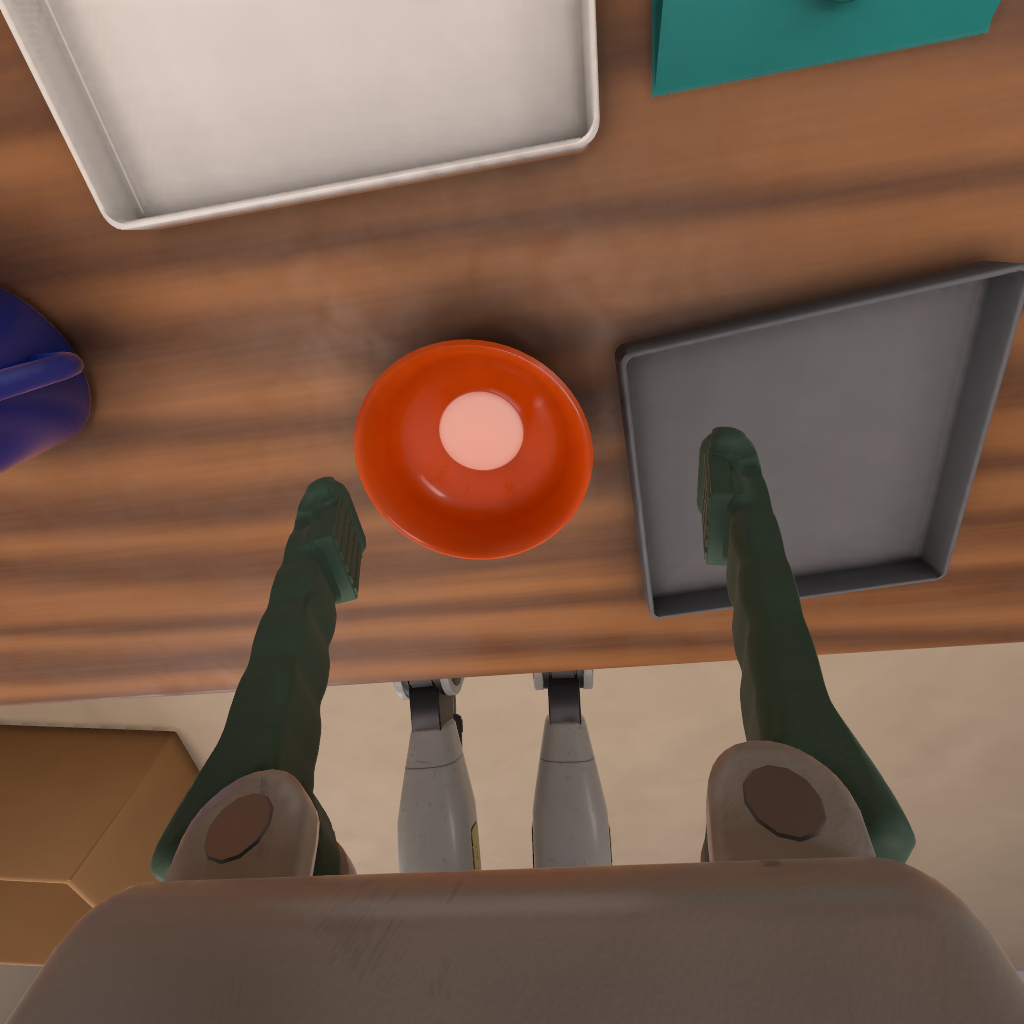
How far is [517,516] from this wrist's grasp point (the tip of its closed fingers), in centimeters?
10.5

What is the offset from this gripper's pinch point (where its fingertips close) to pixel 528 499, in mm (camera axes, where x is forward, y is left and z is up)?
(105, -6, 0)

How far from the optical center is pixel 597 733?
161.3cm

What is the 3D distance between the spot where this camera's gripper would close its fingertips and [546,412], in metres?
0.097

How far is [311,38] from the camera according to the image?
0.195 meters

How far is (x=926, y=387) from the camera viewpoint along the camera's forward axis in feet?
0.837

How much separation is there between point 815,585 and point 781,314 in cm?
17.9

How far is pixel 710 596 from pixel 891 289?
19.6 cm

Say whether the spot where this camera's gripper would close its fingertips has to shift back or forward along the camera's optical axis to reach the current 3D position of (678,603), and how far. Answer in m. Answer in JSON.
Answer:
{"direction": "forward", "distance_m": 0.149}

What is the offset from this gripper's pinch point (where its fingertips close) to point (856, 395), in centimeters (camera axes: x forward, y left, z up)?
(8.2, -18.5, 5.6)

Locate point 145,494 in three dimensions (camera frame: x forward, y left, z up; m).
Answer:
(0.316, 0.244, 0.012)

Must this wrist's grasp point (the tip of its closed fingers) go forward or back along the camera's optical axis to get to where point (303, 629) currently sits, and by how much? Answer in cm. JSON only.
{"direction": "back", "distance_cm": 6.3}

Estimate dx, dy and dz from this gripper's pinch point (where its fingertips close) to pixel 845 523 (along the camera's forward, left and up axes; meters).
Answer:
(0.124, -0.208, -0.015)

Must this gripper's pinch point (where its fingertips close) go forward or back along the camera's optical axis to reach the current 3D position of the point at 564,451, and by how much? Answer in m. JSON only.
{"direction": "forward", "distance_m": 0.086}

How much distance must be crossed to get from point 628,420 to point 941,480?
196 millimetres

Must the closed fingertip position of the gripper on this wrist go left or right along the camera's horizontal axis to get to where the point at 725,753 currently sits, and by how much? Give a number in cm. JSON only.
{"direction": "right", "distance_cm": 2.7}

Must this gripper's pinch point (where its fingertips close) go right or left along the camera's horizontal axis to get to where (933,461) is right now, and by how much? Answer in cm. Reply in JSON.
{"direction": "right", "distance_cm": 24.2}

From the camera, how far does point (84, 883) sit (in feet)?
4.465

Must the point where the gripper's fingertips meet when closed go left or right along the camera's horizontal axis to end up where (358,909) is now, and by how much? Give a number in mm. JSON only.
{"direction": "left", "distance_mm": 20}

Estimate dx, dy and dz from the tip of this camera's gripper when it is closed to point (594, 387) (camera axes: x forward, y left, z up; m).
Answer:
(0.090, -0.043, 0.062)
